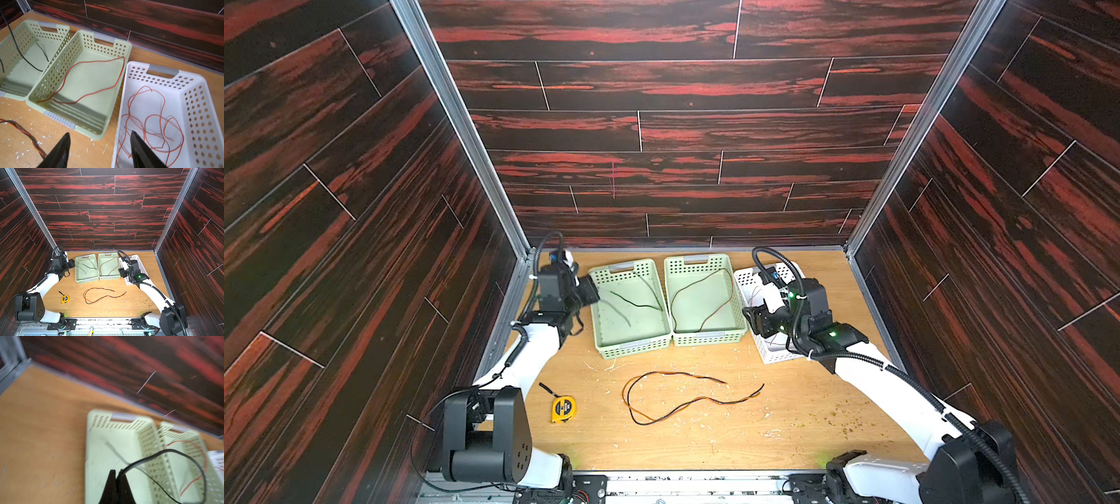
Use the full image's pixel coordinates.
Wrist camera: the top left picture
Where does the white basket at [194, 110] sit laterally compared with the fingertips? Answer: right by 26 cm
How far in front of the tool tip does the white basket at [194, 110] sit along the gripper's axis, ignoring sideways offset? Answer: ~13 cm
